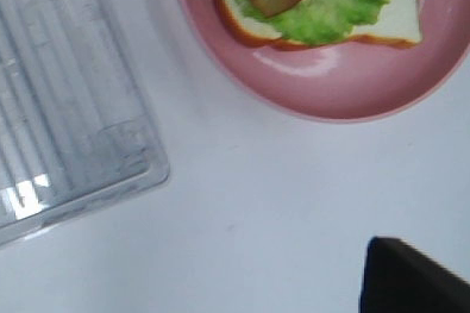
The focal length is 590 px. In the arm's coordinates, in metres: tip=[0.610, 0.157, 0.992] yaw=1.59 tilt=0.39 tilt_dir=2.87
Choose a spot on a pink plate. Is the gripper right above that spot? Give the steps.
Pink plate: at (349, 81)
Going straight down, the gripper lands at: (110, 178)
Error right in the image ≈ 0.158 m
Error up in the image ≈ 0.066 m
Image right, in the arm's axes = (cos(yaw), sin(yaw)) = (cos(1.59), sin(1.59)) = (-0.019, 1.000)
Image up, in the arm's axes = (-sin(yaw), cos(yaw)) = (-1.000, -0.019)
Move = error right × image right + error up × image up = 0.158 × (-0.019, 1.000) + 0.066 × (-1.000, -0.019) = (-0.069, 0.157) m
Target = tip + move = (0.610, 0.157) + (-0.069, 0.157) = (0.541, 0.314) m
Distance to move = √((-0.069)² + 0.157²) = 0.171 m
Lined up (within 0.02 m)? 0.171 ≥ 0.02, so no
